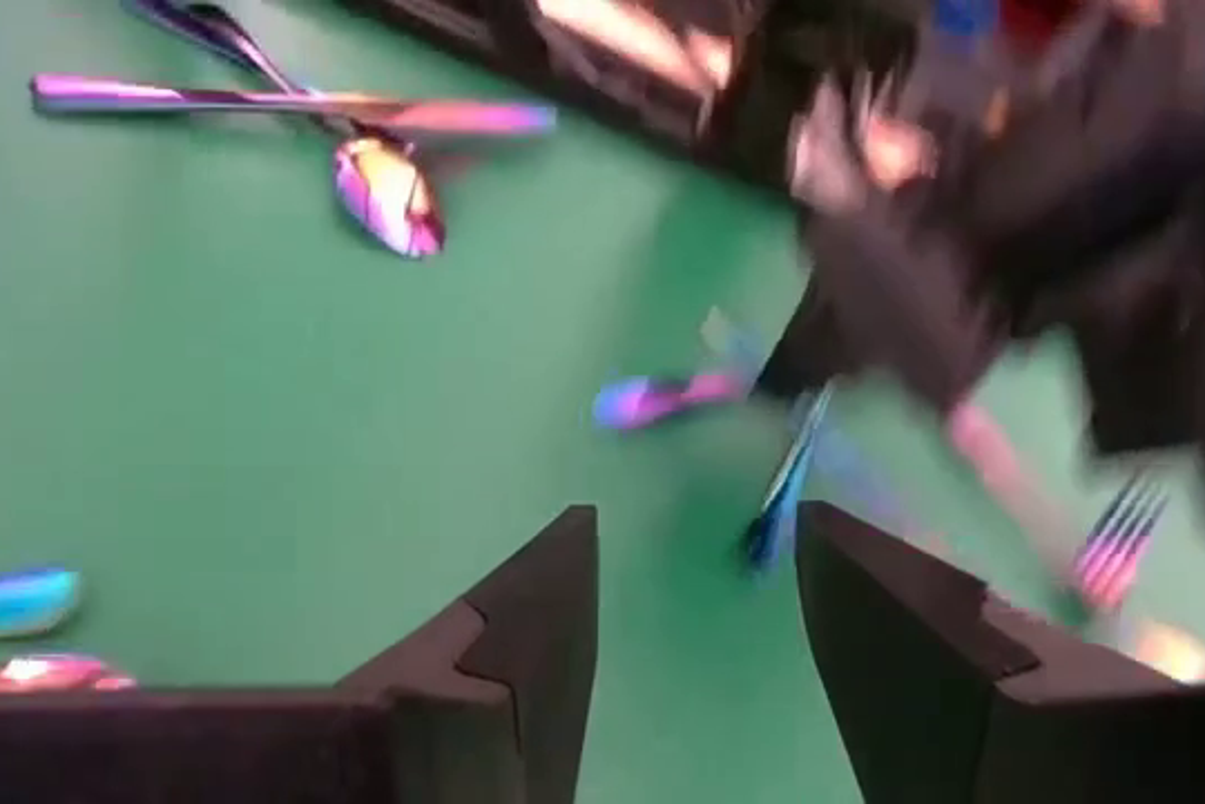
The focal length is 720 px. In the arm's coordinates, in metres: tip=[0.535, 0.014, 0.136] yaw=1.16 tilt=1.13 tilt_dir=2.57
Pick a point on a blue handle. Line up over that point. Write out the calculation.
Blue handle: pixel (16, 604)
Where the gripper would land: (503, 773)
Gap right in the picture ≈ -0.129 m
Gap up in the picture ≈ 0.024 m
Picture right, in the arm's axes = (cos(yaw), sin(yaw)) = (cos(1.16), sin(1.16)) = (0.399, 0.917)
Picture up, in the arm's axes = (-sin(yaw), cos(yaw)) = (-0.917, 0.399)
Move = gap right × picture right + gap up × picture up = -0.129 × (0.399, 0.917) + 0.024 × (-0.917, 0.399) = (-0.073, -0.109) m
New position = tip + move = (0.535, 0.014) + (-0.073, -0.109) = (0.462, -0.095) m
Distance to move = √((-0.073)² + (-0.109)²) = 0.131 m
Lined up before the move (within 0.02 m)? 0.131 ≥ 0.02, so no
